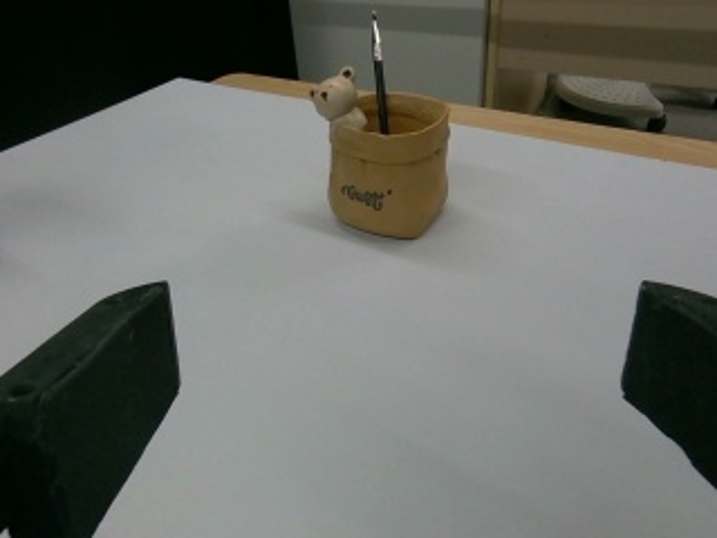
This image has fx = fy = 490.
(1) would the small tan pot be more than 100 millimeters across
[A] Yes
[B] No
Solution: B
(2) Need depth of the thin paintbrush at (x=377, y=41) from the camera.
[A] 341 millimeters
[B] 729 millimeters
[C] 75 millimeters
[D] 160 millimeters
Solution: A
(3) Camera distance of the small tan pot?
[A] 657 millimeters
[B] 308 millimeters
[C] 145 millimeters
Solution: B
